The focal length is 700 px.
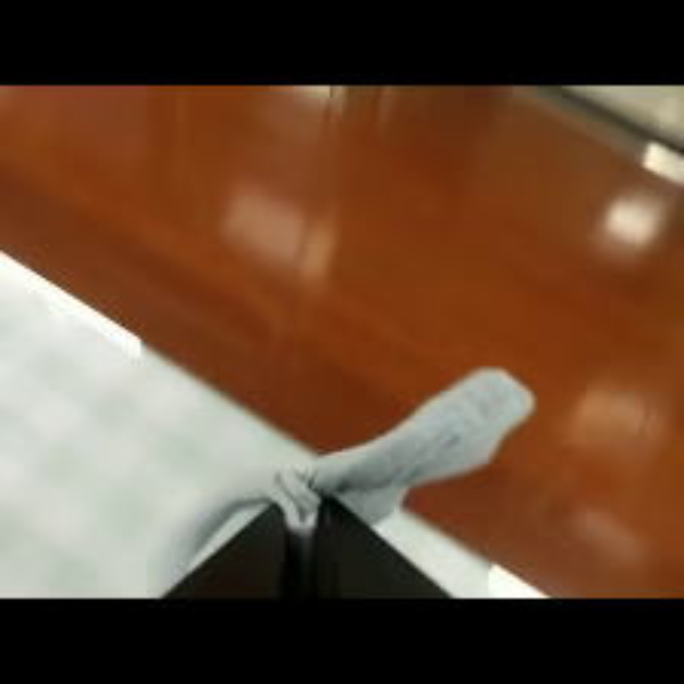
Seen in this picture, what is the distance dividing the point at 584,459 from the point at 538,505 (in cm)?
6.6

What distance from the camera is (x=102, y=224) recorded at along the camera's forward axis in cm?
68.1

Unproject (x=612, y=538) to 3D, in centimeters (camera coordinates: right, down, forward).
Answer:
(26.0, 13.1, 57.9)

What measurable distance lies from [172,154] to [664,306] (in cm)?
53.0

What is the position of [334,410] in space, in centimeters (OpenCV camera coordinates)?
(3.3, 2.7, 61.0)

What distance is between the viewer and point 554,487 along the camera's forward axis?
1.960 ft

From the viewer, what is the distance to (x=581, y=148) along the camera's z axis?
818 millimetres

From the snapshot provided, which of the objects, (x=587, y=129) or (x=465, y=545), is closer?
(x=465, y=545)

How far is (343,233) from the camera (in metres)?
0.710

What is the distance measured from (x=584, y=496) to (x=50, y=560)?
0.456 meters

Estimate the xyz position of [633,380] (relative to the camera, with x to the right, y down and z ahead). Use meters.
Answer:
(0.318, 0.000, 0.663)

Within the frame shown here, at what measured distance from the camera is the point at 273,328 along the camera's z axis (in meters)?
0.644

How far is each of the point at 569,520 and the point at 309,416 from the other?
0.764 ft

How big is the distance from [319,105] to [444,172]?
16.4cm

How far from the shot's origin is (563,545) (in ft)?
1.878

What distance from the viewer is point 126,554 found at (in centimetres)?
60.9

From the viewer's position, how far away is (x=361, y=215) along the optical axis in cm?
72.6

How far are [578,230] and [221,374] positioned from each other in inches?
16.65

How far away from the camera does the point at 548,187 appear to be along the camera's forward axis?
780 millimetres
